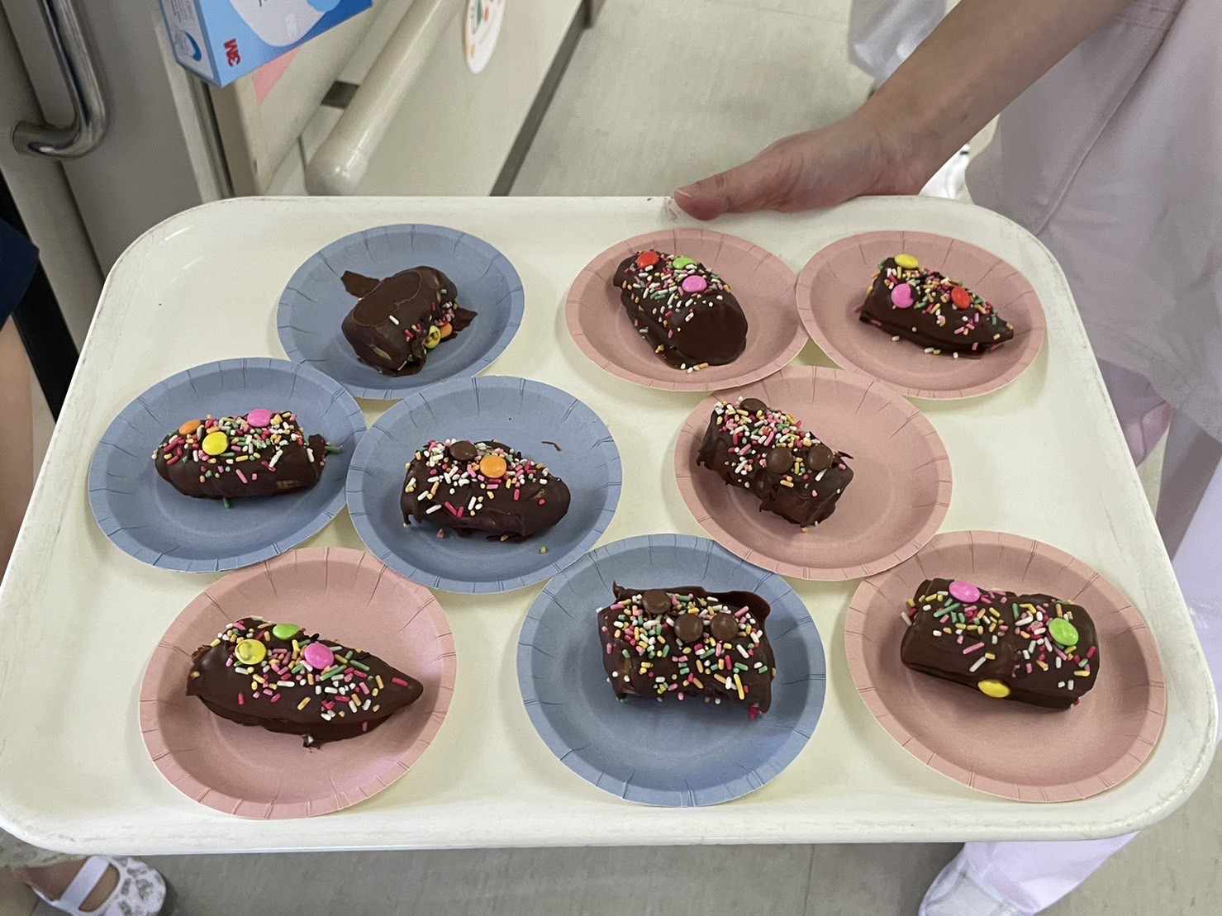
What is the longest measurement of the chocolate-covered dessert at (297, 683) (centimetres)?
I'd guess 9.2 cm.
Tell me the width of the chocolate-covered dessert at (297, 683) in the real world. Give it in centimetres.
Probably around 4.3 cm.
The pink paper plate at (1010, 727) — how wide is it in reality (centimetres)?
Around 13.9 cm across.
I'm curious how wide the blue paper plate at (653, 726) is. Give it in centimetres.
12.6 cm wide.
